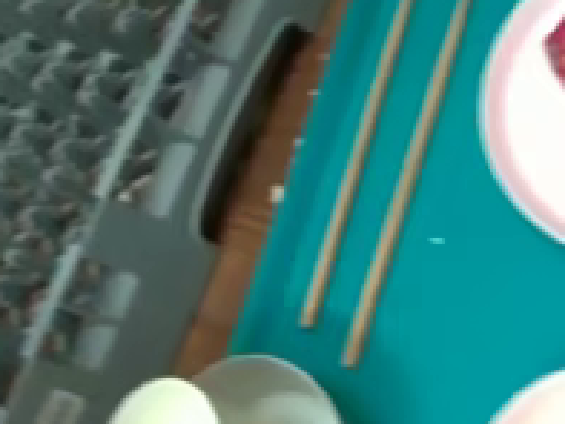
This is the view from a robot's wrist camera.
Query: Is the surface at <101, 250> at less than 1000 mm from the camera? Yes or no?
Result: Yes.
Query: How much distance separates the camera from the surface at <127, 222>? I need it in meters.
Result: About 0.533 m.
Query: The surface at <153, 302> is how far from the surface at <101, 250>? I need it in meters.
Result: About 0.056 m, straight-line.
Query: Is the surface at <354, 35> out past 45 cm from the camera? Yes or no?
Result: Yes.
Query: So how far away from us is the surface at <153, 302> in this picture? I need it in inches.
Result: It's roughly 22.2 in from the lens.
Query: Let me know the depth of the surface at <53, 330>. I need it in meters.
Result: 0.516 m, roughly.
